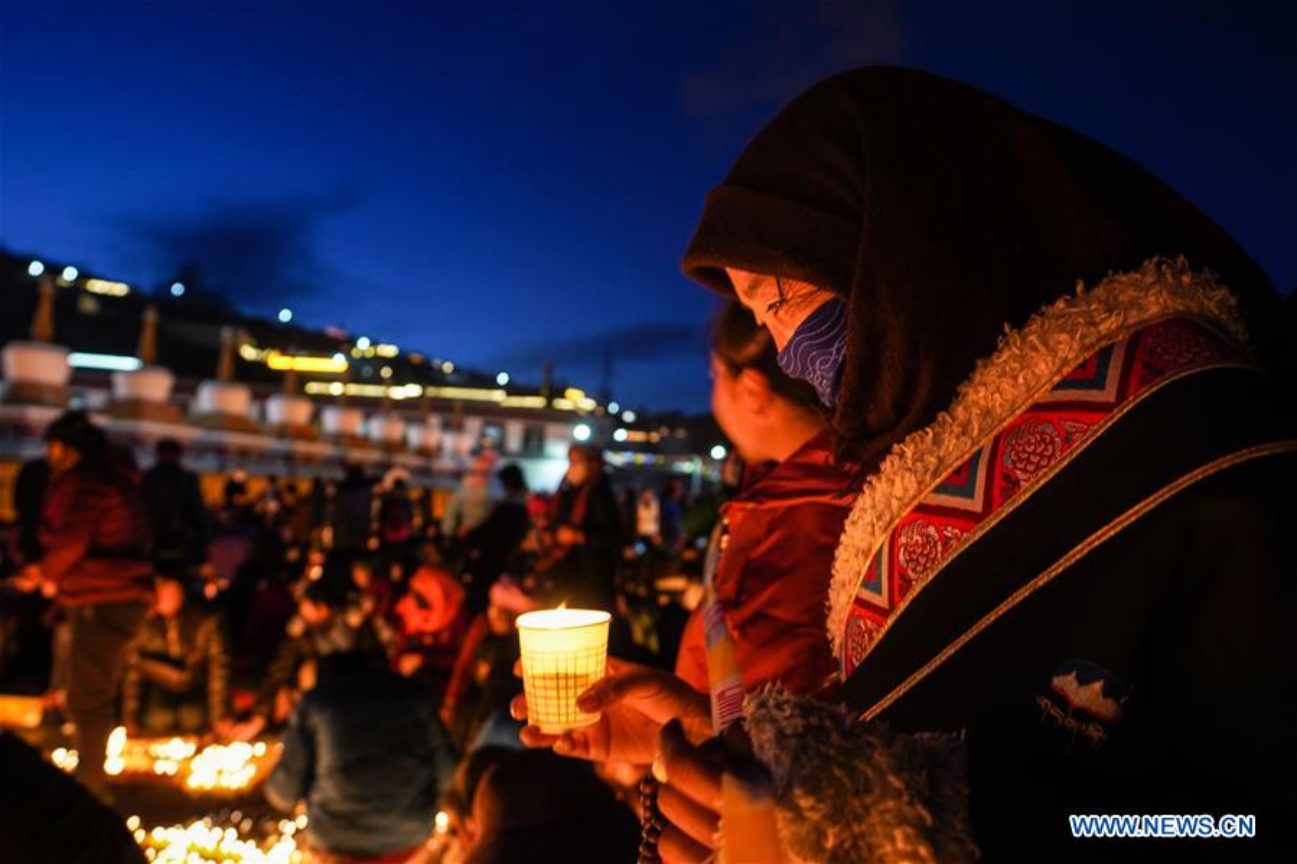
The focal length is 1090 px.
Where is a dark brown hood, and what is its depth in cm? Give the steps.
Position in the image: (944, 231)
Endpoints: (701, 222), (1264, 274)
Size in pixels = sqrt((1264 - 701)^2 + (274 - 222)^2) = 565 px
Physical size: about 47.7 cm
Depth = focal length * physical size / size in pixels = 1090 * 47.7 / 565 = 92.0 cm
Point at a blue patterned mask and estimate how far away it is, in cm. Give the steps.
Position in the image: (818, 349)
Endpoints: (820, 400), (828, 300)
Size in pixels = sqrt((828 - 820)^2 + (400 - 300)^2) = 100 px
Physical size: about 9.8 cm
Depth = focal length * physical size / size in pixels = 1090 * 9.8 / 100 = 106.8 cm
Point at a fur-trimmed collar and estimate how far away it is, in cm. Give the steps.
Position in the image: (1013, 394)
Endpoints: (828, 596), (1183, 258)
Size in pixels = sqrt((1183 - 828)^2 + (596 - 258)^2) = 490 px
Physical size: about 39.3 cm
Depth = focal length * physical size / size in pixels = 1090 * 39.3 / 490 = 87.4 cm
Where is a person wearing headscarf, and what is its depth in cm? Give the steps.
Position in the image: (93, 573)
Endpoints: (84, 414), (101, 798)
Size in pixels = sqrt((101 - 84)^2 + (798 - 414)^2) = 384 px
Physical size: about 136.5 cm
Depth = focal length * physical size / size in pixels = 1090 * 136.5 / 384 = 387.5 cm
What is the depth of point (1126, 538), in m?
0.752
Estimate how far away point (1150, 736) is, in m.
0.759
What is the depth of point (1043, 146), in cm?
90.9
